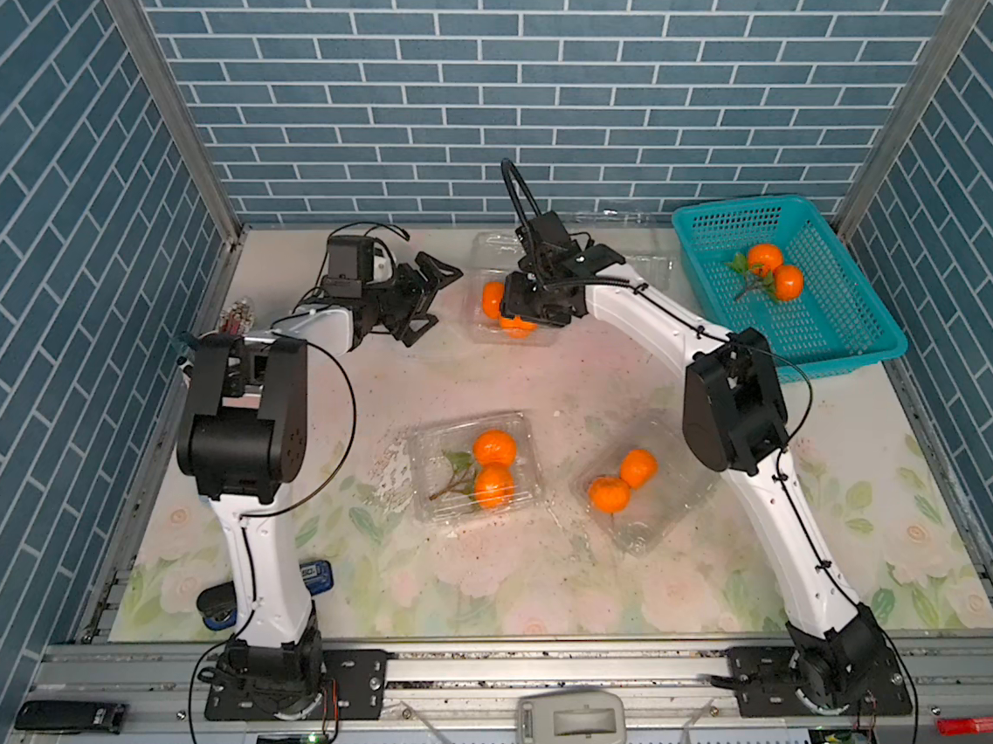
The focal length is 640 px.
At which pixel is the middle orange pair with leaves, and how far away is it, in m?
(762, 259), 1.129 m
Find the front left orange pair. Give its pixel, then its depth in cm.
(486, 473), 86.6 cm
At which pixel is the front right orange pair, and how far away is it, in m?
(610, 494), 0.853 m
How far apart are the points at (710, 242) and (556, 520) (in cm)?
57.8
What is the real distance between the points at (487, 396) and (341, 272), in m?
0.321
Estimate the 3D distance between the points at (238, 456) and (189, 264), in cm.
69.3
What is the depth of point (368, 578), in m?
0.833
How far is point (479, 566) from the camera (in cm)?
84.5
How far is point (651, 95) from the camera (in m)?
1.048
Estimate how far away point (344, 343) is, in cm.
75.4
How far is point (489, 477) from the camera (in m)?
0.857
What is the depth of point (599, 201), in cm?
123.4
